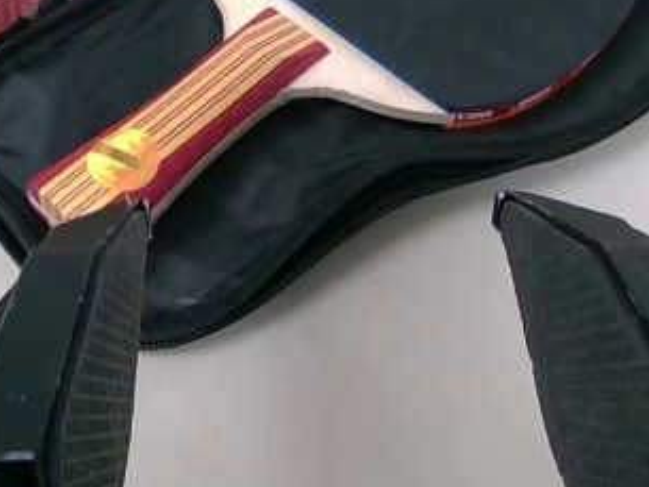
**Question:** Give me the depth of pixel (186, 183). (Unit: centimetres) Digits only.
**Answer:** 23.6

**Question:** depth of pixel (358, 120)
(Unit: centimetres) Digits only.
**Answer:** 25.4

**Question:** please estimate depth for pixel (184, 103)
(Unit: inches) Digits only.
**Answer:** 9.3

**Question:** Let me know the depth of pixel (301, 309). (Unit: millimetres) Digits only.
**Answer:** 235

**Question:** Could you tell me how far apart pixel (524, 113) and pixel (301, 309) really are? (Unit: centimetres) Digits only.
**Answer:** 9.3

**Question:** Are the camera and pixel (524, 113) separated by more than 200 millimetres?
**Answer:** yes

